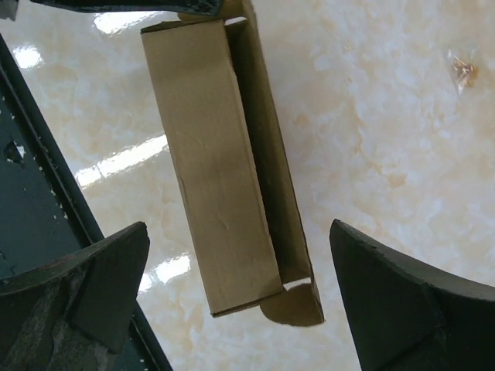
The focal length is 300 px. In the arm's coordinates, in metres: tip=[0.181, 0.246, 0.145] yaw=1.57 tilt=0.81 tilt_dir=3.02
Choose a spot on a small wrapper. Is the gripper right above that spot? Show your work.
Small wrapper: at (463, 67)
Going straight down, the gripper lands at: (233, 216)
Gap right in the picture ≈ 0.232 m
Gap up in the picture ≈ 0.128 m
Picture right, in the arm's axes = (cos(yaw), sin(yaw)) = (cos(1.57), sin(1.57)) = (0.001, 1.000)
Picture up, in the arm's axes = (-sin(yaw), cos(yaw)) = (-1.000, 0.001)
Move = gap right × picture right + gap up × picture up = 0.232 × (0.001, 1.000) + 0.128 × (-1.000, 0.001) = (-0.128, 0.232) m
Goal = tip + move = (0.181, 0.246) + (-0.128, 0.232) = (0.053, 0.478) m
Length of the move = √((-0.128)² + 0.232²) = 0.265 m
Lined up (within 0.02 m)? 0.265 ≥ 0.02, so no
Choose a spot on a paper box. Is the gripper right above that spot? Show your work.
Paper box: at (220, 170)
Going straight down, the gripper lands at: (233, 216)
Gap right in the picture ≈ -0.007 m
Gap up in the picture ≈ 0.028 m
Picture right, in the arm's axes = (cos(yaw), sin(yaw)) = (cos(1.57), sin(1.57)) = (0.001, 1.000)
Picture up, in the arm's axes = (-sin(yaw), cos(yaw)) = (-1.000, 0.001)
Move = gap right × picture right + gap up × picture up = -0.007 × (0.001, 1.000) + 0.028 × (-1.000, 0.001) = (-0.028, -0.007) m
Goal = tip + move = (0.181, 0.246) + (-0.028, -0.007) = (0.153, 0.239) m
Length of the move = √((-0.028)² + (-0.007)²) = 0.029 m
Lined up (within 0.02 m)? 0.029 ≥ 0.02, so no
